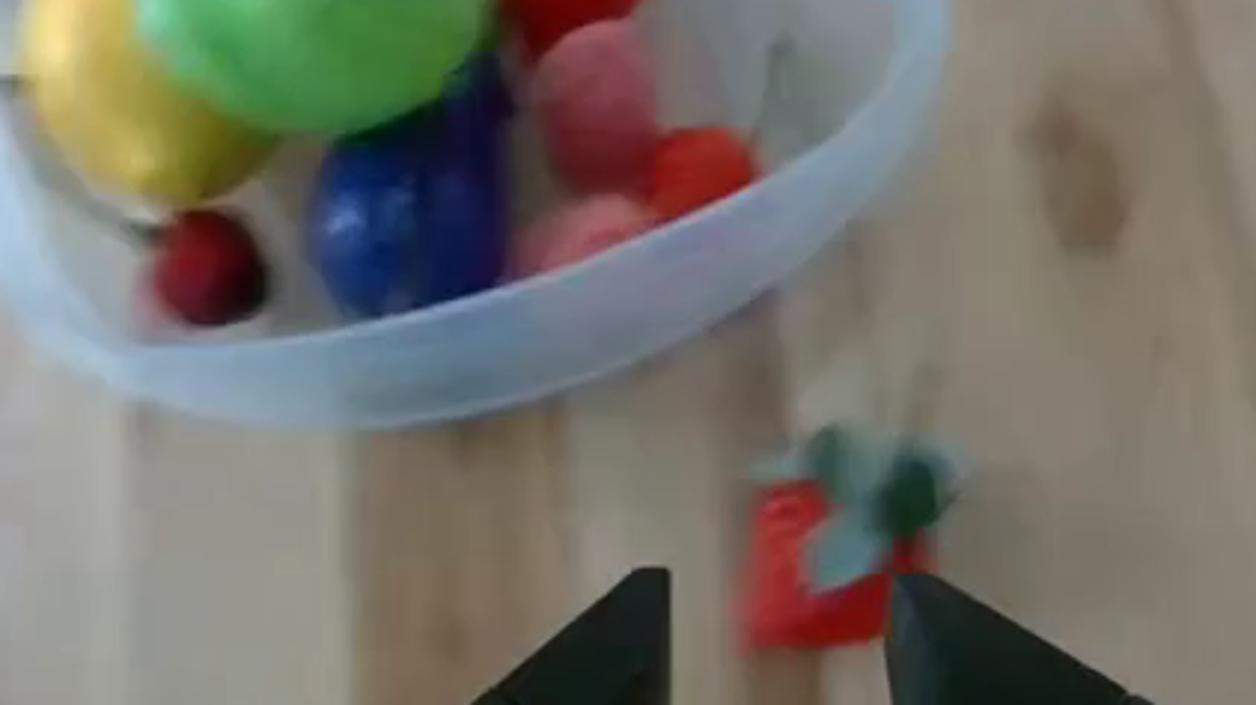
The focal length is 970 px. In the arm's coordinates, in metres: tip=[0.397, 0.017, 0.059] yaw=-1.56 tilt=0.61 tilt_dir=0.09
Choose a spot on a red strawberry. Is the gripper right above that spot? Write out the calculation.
Red strawberry: at (799, 617)
Spot straight below the gripper: (787, 648)
Error right in the picture ≈ 0.002 m
Error up in the picture ≈ 0.005 m
Picture right, in the arm's axes = (cos(yaw), sin(yaw)) = (cos(-1.56), sin(-1.56)) = (0.011, -1.000)
Picture up, in the arm's axes = (-sin(yaw), cos(yaw)) = (1.000, 0.011)
Move = error right × picture right + error up × picture up = 0.002 × (0.011, -1.000) + 0.005 × (1.000, 0.011) = (0.005, -0.002) m
Target = tip + move = (0.397, 0.017) + (0.005, -0.002) = (0.402, 0.015) m
Distance to move = √(0.005² + (-0.002)²) = 0.005 m
Lined up (within 0.02 m)? 0.005 < 0.02, so yes
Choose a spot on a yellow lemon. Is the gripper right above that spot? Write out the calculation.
Yellow lemon: at (144, 135)
Spot straight below the gripper: (787, 648)
Error right in the picture ≈ -0.100 m
Error up in the picture ≈ 0.076 m
Picture right, in the arm's axes = (cos(yaw), sin(yaw)) = (cos(-1.56), sin(-1.56)) = (0.011, -1.000)
Picture up, in the arm's axes = (-sin(yaw), cos(yaw)) = (1.000, 0.011)
Move = error right × picture right + error up × picture up = -0.100 × (0.011, -1.000) + 0.076 × (1.000, 0.011) = (0.075, 0.101) m
Target = tip + move = (0.397, 0.017) + (0.075, 0.101) = (0.472, 0.118) m
Distance to move = √(0.075² + 0.101²) = 0.126 m
Lined up (within 0.02 m)? 0.126 ≥ 0.02, so no
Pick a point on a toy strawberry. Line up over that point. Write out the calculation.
Toy strawberry: at (858, 492)
Spot straight below the gripper: (787, 648)
Error right in the picture ≈ 0.012 m
Error up in the picture ≈ 0.026 m
Picture right, in the arm's axes = (cos(yaw), sin(yaw)) = (cos(-1.56), sin(-1.56)) = (0.011, -1.000)
Picture up, in the arm's axes = (-sin(yaw), cos(yaw)) = (1.000, 0.011)
Move = error right × picture right + error up × picture up = 0.012 × (0.011, -1.000) + 0.026 × (1.000, 0.011) = (0.026, -0.012) m
Target = tip + move = (0.397, 0.017) + (0.026, -0.012) = (0.423, 0.005) m
Distance to move = √(0.026² + (-0.012)²) = 0.029 m
Lined up already (within 0.02 m)? 0.029 ≥ 0.02, so no
